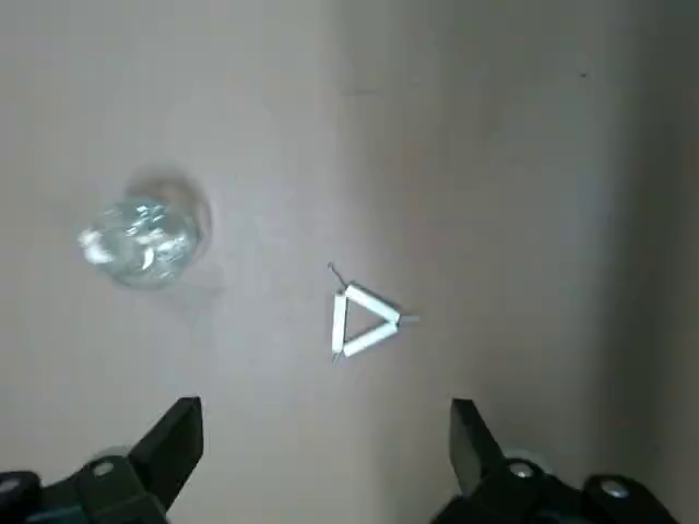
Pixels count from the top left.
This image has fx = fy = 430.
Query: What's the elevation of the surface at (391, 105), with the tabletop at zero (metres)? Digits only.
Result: 0.000
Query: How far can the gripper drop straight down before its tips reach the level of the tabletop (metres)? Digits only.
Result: 0.240
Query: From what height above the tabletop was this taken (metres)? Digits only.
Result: 0.374
